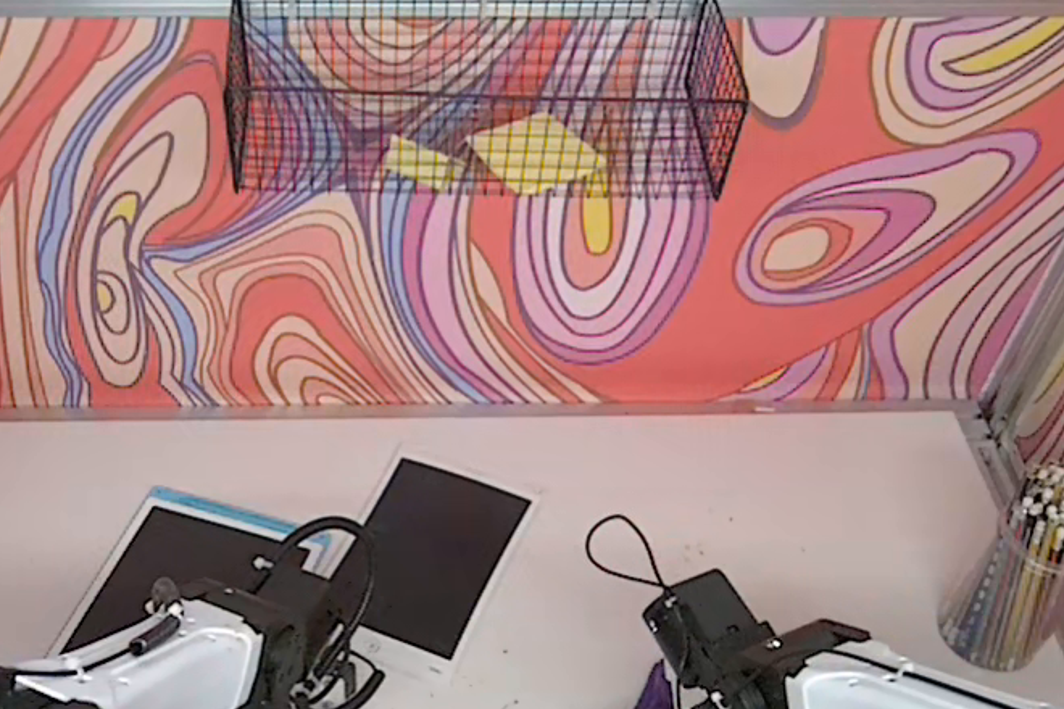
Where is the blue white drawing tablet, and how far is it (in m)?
(208, 543), 1.127 m
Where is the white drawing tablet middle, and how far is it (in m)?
(434, 539), 1.134 m
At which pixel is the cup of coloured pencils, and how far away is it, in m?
(1011, 592), 0.970 m
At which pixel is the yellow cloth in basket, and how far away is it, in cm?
(536, 153), 92.6 cm
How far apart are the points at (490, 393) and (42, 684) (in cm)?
78.3
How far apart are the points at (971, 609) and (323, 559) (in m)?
0.569
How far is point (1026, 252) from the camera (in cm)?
113.1
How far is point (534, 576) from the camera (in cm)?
110.7
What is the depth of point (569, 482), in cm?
116.9
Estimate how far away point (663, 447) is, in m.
1.200
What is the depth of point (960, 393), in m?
1.279
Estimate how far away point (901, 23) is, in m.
0.970
